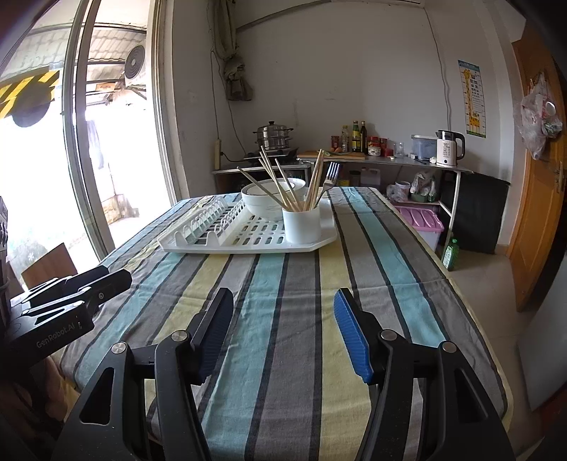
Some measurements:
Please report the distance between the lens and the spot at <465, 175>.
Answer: 116.8 cm.
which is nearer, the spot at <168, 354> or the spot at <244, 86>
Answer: The spot at <168, 354>.
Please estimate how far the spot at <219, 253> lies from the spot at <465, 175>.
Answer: 176.5 cm.
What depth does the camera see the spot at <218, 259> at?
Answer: 39.1 cm.
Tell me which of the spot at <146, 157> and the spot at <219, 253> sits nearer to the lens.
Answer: The spot at <219, 253>.
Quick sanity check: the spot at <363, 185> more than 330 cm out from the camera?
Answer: No.
